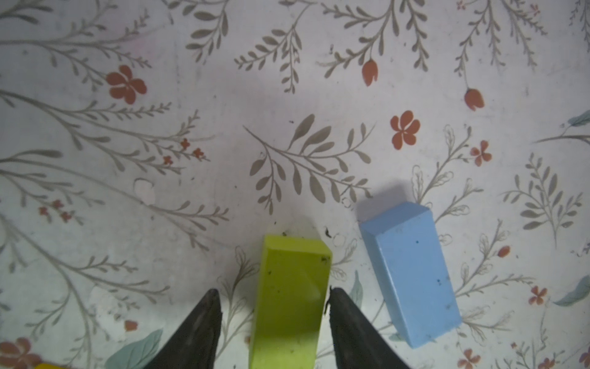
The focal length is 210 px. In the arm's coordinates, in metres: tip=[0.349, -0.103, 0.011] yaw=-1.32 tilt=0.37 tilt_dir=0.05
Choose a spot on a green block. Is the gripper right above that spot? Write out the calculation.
Green block: pixel (292, 303)
Going straight down, the gripper lands at: (276, 302)
Error right in the picture: about 0.007 m
Error up in the picture: about 0.002 m
Picture right, in the arm's axes = (cos(yaw), sin(yaw)) = (cos(-1.32), sin(-1.32)) = (0.248, -0.969)
Picture up, in the arm's axes = (-sin(yaw), cos(yaw)) = (0.969, 0.248)
Move = error right * picture right + error up * picture up = 0.007 * (0.248, -0.969) + 0.002 * (0.969, 0.248) = (0.004, -0.006) m
Goal = tip + move = (0.349, -0.103) + (0.004, -0.006) = (0.353, -0.109) m
Distance to move = sqrt(0.004^2 + (-0.006)^2) = 0.007 m
Lined up (within 0.02 m)? 0.007 < 0.02, so yes
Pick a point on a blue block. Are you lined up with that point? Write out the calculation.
Blue block: pixel (412, 271)
Going straight down, the gripper lands at: (276, 302)
Error right in the picture: about 0.063 m
Error up in the picture: about 0.012 m
Picture right, in the arm's axes = (cos(yaw), sin(yaw)) = (cos(-1.32), sin(-1.32)) = (0.248, -0.969)
Picture up, in the arm's axes = (-sin(yaw), cos(yaw)) = (0.969, 0.248)
Move = error right * picture right + error up * picture up = 0.063 * (0.248, -0.969) + 0.012 * (0.969, 0.248) = (0.027, -0.058) m
Goal = tip + move = (0.349, -0.103) + (0.027, -0.058) = (0.376, -0.161) m
Distance to move = sqrt(0.027^2 + (-0.058)^2) = 0.064 m
Lined up (within 0.02 m)? 0.064 >= 0.02, so no
